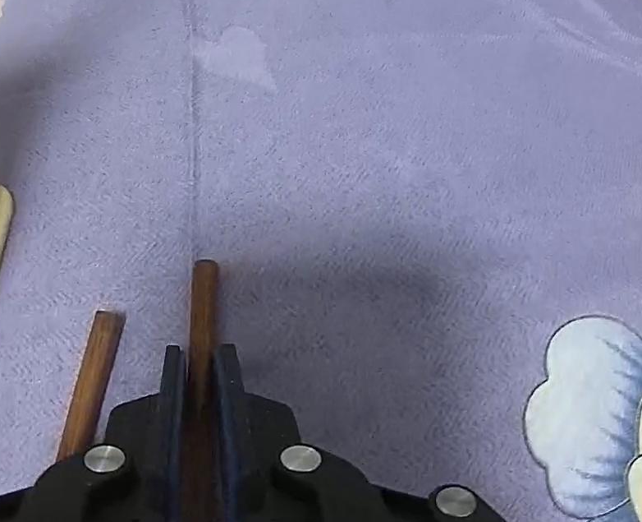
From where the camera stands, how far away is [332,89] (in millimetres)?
176

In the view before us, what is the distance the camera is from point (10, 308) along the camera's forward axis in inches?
5.14

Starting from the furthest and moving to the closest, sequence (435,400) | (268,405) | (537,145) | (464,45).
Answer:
(464,45), (537,145), (435,400), (268,405)

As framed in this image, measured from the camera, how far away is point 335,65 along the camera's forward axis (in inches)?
7.19

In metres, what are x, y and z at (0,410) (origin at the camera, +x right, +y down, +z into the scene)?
(-0.087, 0.044, 0.116)

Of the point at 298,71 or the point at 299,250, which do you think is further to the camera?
the point at 298,71

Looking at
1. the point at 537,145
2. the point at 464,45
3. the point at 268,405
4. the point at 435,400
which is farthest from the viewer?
the point at 464,45

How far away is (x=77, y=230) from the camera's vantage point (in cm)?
14.4

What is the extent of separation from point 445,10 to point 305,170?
0.113 meters

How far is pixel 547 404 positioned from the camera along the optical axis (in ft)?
0.418

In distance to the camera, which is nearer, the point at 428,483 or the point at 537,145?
the point at 428,483

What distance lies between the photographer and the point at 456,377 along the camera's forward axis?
130 mm

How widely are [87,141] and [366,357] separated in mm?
120

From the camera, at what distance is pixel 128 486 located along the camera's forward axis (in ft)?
0.238

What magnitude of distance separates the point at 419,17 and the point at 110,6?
5.62 inches

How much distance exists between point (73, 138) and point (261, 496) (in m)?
0.144

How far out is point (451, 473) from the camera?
0.118 metres

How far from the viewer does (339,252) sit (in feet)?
0.478

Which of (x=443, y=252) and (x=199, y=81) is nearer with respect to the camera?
(x=443, y=252)

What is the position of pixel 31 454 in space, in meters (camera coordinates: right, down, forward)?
(-0.074, 0.054, 0.111)

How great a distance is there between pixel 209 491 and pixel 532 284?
0.106m

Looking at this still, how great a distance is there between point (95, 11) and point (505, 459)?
24.0cm

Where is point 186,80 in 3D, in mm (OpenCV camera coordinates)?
(-49, -68, 177)
